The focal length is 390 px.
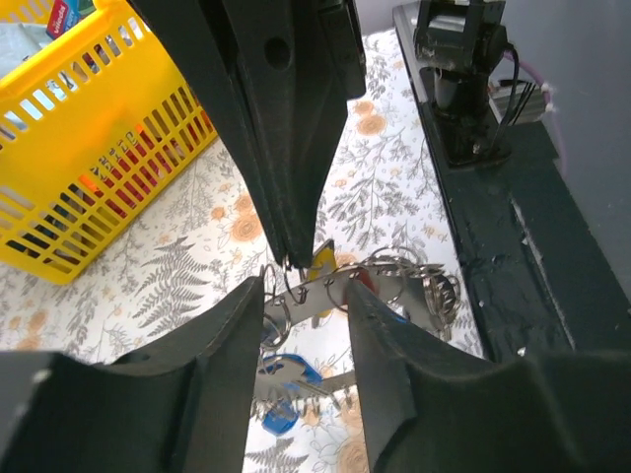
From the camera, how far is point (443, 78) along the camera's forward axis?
0.453 m

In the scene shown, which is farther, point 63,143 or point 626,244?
point 63,143

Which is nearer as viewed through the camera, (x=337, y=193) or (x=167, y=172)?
(x=337, y=193)

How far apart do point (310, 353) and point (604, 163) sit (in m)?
0.366

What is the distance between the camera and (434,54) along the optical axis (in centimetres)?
41.1

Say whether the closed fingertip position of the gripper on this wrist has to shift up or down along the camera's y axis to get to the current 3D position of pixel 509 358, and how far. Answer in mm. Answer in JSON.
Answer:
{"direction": "down", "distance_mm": 83}

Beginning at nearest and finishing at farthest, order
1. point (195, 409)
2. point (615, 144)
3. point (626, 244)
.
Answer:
point (195, 409)
point (626, 244)
point (615, 144)

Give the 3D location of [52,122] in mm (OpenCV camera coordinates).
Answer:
(-269, -124, 404)

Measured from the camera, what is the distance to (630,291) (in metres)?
0.330

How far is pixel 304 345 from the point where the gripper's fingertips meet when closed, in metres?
0.247

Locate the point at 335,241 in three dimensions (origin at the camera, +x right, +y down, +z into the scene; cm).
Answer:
(3.2, 0.2, 44.0)

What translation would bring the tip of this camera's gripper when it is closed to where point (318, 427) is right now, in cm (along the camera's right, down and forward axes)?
(1.1, 14.5, 18.6)

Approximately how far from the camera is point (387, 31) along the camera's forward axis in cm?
64.6

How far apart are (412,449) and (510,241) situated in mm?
369

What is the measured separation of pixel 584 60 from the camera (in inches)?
19.34

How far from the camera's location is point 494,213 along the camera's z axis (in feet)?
1.333

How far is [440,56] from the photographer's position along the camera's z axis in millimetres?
409

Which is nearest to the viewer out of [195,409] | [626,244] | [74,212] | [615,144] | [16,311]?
[195,409]

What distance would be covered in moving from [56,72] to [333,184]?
1.042ft

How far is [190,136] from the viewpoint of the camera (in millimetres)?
557

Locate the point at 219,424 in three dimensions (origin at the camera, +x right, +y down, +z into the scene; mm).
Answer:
(-18, 37, 77)

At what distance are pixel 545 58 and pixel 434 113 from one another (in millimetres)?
174

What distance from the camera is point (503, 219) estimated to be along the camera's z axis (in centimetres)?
39.9

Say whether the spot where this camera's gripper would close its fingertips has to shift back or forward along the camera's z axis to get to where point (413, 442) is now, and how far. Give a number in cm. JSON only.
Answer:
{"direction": "back", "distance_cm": 8.6}

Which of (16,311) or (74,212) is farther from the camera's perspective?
(16,311)

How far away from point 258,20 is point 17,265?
475mm

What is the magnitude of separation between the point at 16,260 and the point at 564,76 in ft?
2.308
